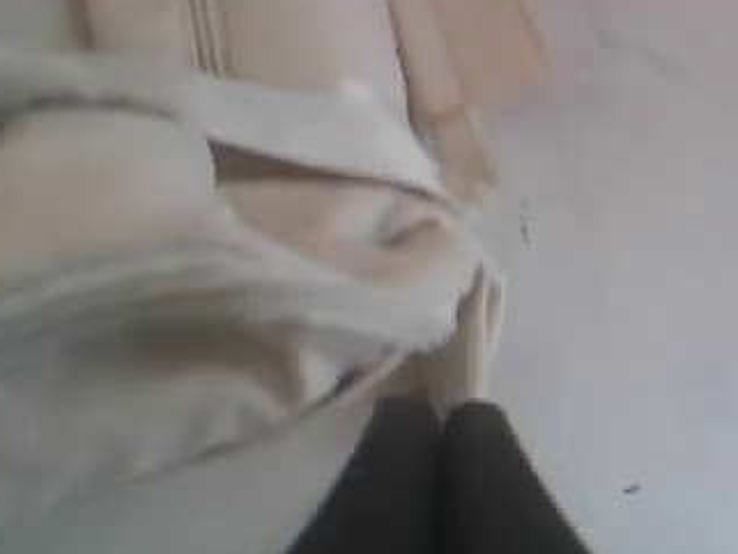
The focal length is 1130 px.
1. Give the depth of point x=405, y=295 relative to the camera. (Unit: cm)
I'd estimate 35.1 cm.
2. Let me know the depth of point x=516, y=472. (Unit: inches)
Close to 4.0 in.
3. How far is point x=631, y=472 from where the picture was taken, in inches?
That's 15.8 in.
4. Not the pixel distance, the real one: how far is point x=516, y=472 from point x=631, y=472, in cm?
Best guess: 31.6 cm.
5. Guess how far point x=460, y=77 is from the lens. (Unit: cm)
Point x=460, y=77 sits about 44.7 cm away.
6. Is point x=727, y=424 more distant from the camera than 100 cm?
no
